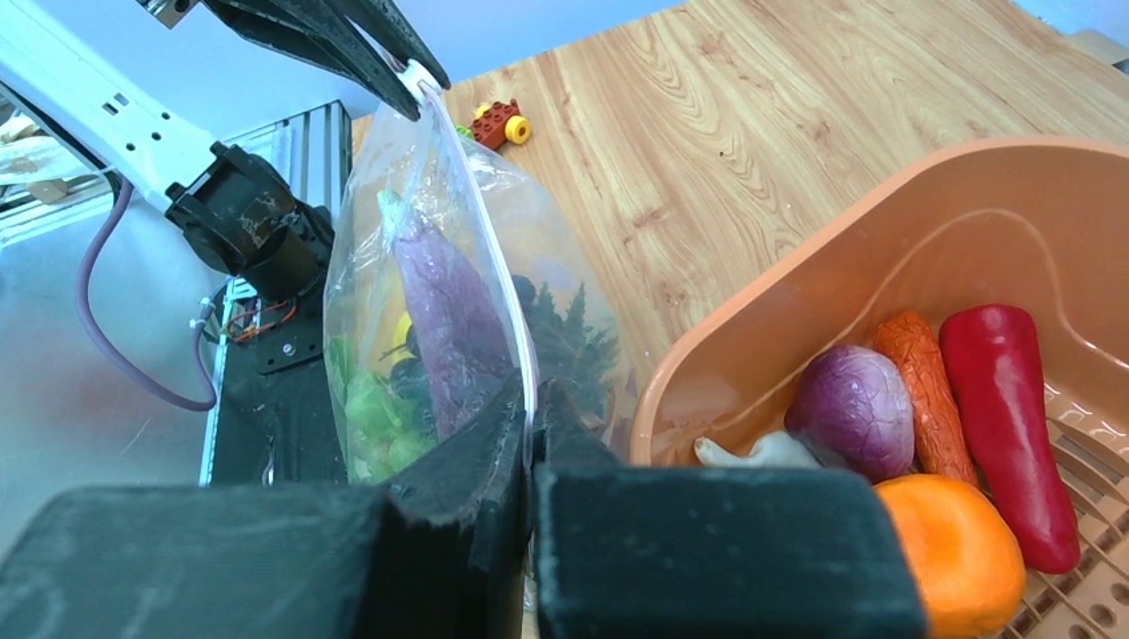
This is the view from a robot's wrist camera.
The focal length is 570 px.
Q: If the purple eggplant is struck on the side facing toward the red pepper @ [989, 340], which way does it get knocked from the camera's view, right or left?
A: Left.
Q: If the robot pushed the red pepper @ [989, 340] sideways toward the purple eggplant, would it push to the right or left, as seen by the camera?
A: Left.
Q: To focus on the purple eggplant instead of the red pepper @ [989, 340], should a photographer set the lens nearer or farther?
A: Nearer.
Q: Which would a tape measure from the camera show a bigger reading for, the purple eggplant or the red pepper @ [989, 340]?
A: The red pepper.
